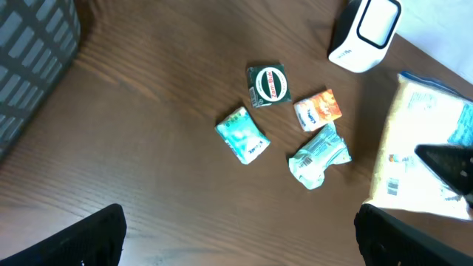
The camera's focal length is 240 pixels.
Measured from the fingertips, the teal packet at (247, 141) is 266 mm away.
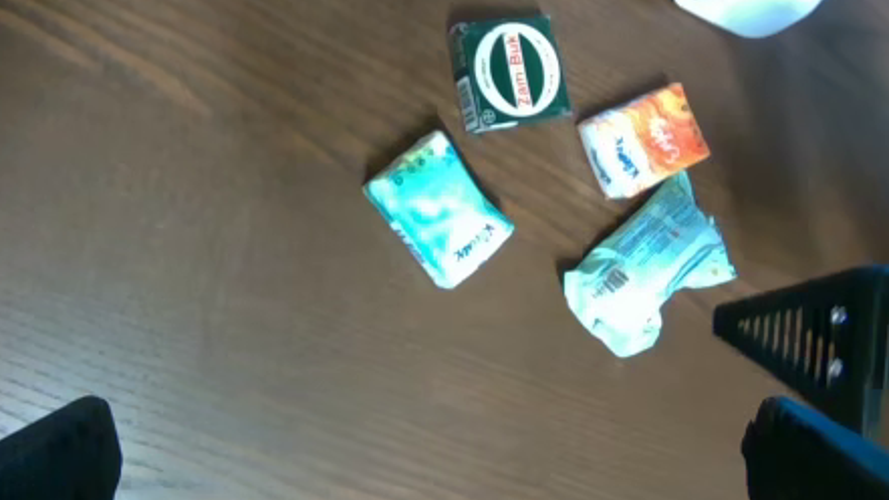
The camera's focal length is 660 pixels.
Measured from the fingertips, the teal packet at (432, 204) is 267 mm away.
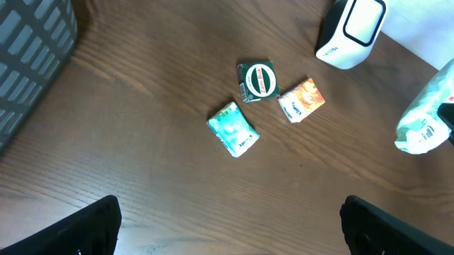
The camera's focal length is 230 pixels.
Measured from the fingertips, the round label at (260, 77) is 325 mm away.
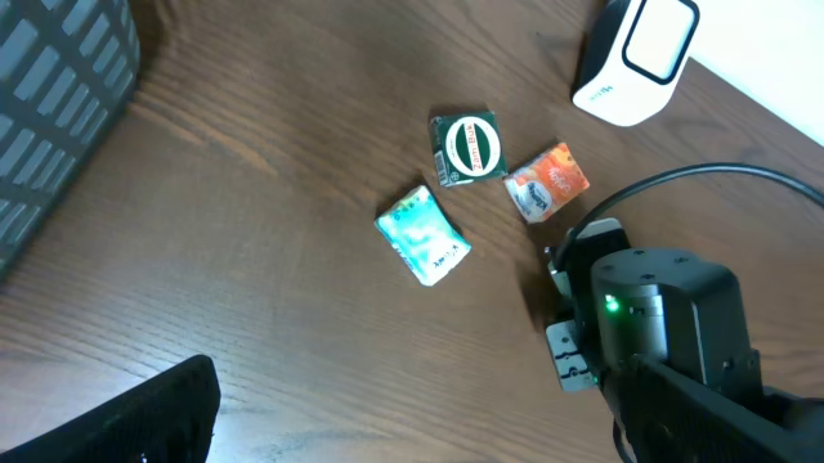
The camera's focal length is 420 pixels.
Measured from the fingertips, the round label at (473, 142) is 325 mm away.
